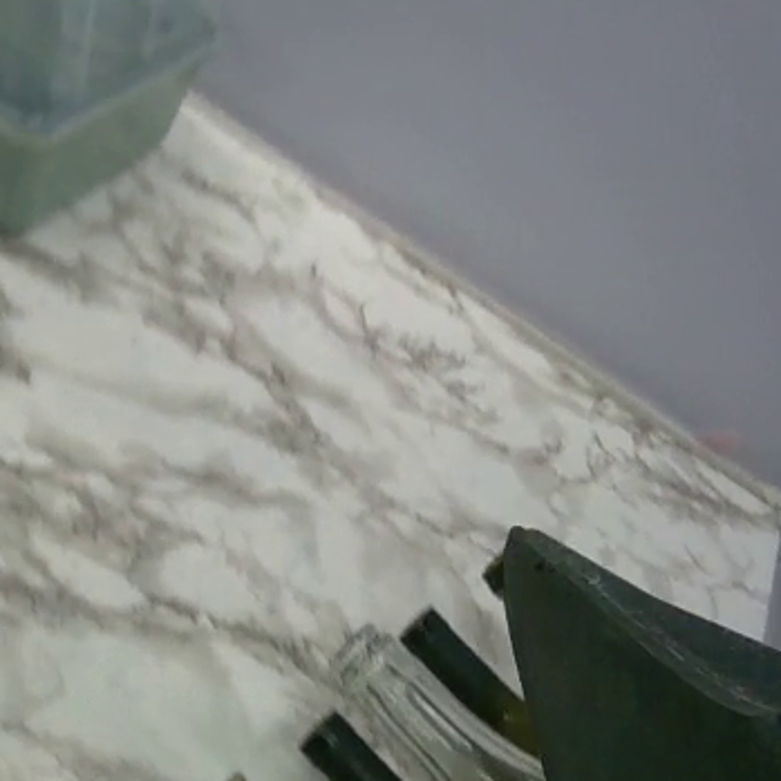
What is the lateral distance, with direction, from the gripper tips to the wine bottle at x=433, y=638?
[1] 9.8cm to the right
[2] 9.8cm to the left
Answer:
1
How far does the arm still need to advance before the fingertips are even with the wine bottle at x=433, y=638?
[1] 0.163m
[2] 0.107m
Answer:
1
